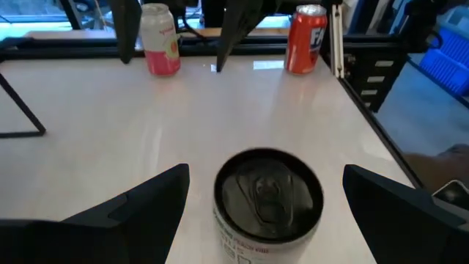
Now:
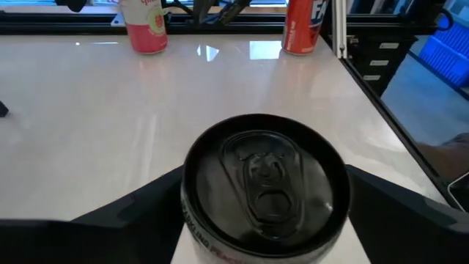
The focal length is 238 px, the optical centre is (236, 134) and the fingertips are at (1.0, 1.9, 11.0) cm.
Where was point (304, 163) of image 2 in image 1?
[294, 184]
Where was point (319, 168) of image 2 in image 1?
[304, 187]
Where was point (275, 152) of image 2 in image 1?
[274, 176]
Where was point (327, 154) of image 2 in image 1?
[310, 178]
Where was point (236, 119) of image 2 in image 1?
[248, 152]
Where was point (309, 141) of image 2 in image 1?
[298, 168]
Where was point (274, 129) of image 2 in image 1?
[275, 158]
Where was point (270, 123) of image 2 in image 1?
[272, 154]
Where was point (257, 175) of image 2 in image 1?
[261, 192]
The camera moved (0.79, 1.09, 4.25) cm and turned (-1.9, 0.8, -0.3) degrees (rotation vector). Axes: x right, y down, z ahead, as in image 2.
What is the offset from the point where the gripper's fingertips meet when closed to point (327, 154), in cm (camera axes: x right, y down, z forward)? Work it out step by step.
In image 1: (310, 178)
Lens distortion: small, but the parallax is too slight for a reliable depth
Depth by eye ≈ 9.1 cm
Right of the camera = (x - centre x) * depth / focal length = (327 - 236) * 9.1 / 238 = 3.5 cm
Down from the camera = (y - centre y) * depth / focal length = (154 - 134) * 9.1 / 238 = 0.8 cm
Offset = (right, down, depth) - fingertips = (3.5, 0.8, 9.1) - (1.0, 1.9, 11.0) = (2.5, -1.1, -1.9) cm
Between the fingers? maybe
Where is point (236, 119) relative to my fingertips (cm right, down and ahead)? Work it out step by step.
In image 1: (248, 152)
Lens distortion: small
Without the rotation = (248, 152) rotated by (1.9, -0.8, 0.3) degrees = (245, 144)
Parallax in y = 144 - 119 = 25 px
Pixels from centre = 144 - 134 = 10 px
Depth = (focal length * move down - pixels from centre * move ahead) / parallax = (238 * 1.09 - 10 * 4.25) / 25 = (259.42 - 42.5) / 25 = 216.92 / 25 = 8.7 cm
Right of the camera = (x - centre x) * depth / focal length = (236 - 236) * 8.7 / 238 = 0.0 cm
Down from the camera = (y - centre y) * depth / focal length = (119 - 134) * 8.7 / 238 = -0.5 cm
Offset = (right, down, depth) - fingertips = (0.0, -0.5, 8.7) - (1.0, 1.9, 11.0) = (-1.0, -2.4, -2.3) cm
Between the fingers? no
